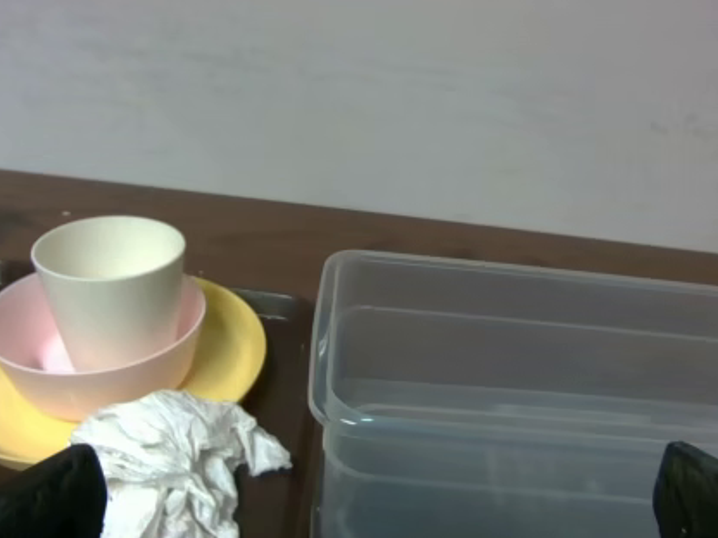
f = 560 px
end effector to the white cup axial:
22cm
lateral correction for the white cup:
left
